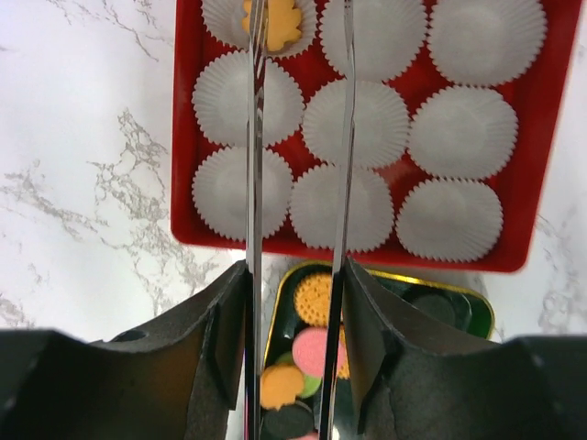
What's the distance from my viewpoint to point [223, 111]? Give it in cm. Reply in plain English.
=> Roughly 26.5 centimeters from the viewpoint.
Need depth of point [464, 283] from the camera. Give it in cm. Reply in plain English.
=> 31.3 centimeters.
Where along the depth axis is point [128, 103], counting from the camera? Give it in cm. Reply in plain English.
=> The depth is 28.8 centimeters.
Is point [307, 383] farther from the camera than point [315, 152], or is it the other way around? Reply in plain English.
=> That's point [307, 383].
How far off is point [294, 413] from whoever took this picture? Give it in cm. Reply in plain English.
=> Depth: 31.3 centimeters.
the depth at point [486, 414]? Give it in cm. Reply in plain English.
=> Point [486, 414] sits about 4.1 centimeters away.
Measure the straight-line distance from point [294, 413] to point [315, 152]. Give it in cm. Reply in plain English.
=> The distance is about 22.5 centimeters.
